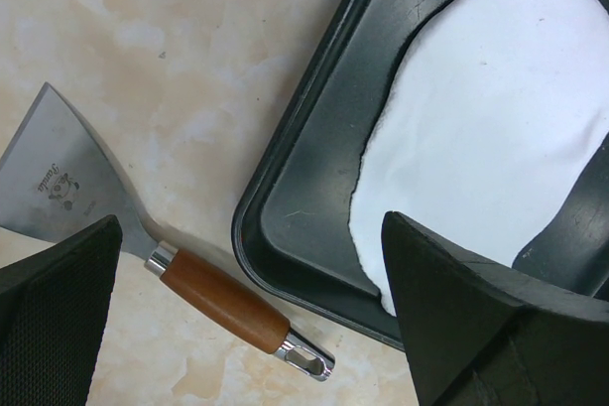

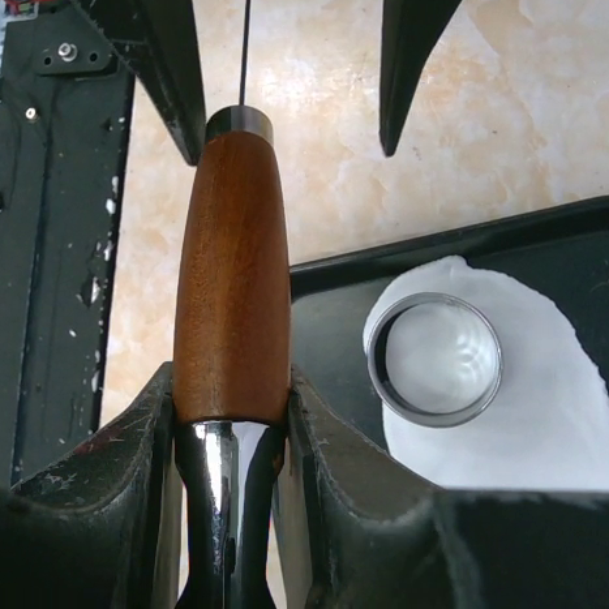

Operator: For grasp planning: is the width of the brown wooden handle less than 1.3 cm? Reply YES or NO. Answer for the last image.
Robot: NO
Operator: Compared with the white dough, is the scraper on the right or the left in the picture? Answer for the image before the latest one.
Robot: left
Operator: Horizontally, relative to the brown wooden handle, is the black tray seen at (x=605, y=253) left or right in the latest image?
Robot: right
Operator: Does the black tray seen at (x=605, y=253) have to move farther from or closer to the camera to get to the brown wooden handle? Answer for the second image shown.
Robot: closer
